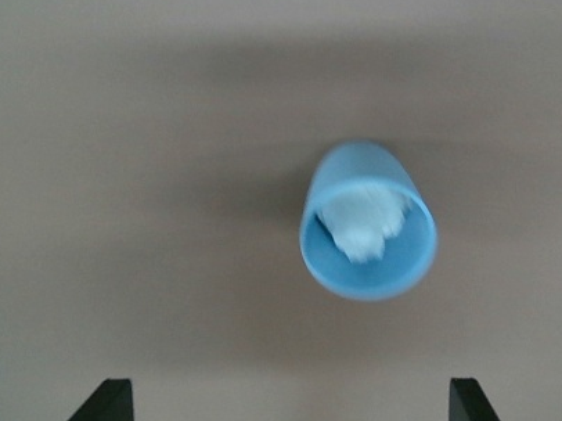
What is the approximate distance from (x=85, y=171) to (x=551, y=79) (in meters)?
0.350

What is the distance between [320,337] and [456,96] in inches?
9.35

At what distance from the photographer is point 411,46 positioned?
0.360 meters

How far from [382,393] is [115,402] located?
1.321ft

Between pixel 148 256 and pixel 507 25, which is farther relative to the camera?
pixel 148 256

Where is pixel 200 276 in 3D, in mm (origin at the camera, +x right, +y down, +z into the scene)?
(-66, 54, 456)

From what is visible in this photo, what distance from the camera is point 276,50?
368 mm

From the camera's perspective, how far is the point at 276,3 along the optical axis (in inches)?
13.94

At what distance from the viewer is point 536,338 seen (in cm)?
46.3

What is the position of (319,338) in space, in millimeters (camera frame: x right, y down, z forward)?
(34, 113, 477)

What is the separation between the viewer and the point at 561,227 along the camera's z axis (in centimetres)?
41.4

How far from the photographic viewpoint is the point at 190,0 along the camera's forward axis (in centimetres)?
35.7

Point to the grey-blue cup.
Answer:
[363,175]

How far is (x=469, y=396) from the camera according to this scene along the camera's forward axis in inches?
5.28

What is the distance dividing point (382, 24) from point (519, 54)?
0.099m

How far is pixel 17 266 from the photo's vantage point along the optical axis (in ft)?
1.517

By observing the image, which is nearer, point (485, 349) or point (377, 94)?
point (377, 94)

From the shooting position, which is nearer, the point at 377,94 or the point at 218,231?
the point at 377,94
